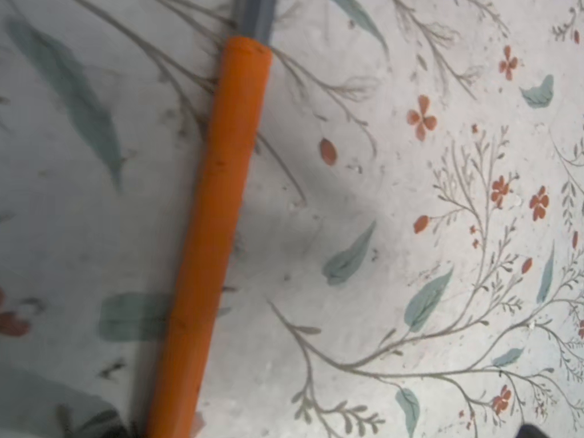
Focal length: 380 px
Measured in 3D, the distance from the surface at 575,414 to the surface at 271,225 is 263 millimetres.
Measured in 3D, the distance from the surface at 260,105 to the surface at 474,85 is 96 millimetres.
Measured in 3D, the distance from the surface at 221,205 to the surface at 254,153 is 18 millimetres.
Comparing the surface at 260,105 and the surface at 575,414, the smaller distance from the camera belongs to the surface at 260,105.
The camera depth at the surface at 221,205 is 97 millimetres.
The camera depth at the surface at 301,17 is 108 millimetres.
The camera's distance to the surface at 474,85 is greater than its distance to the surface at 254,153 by 40 millimetres.
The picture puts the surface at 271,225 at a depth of 112 millimetres.
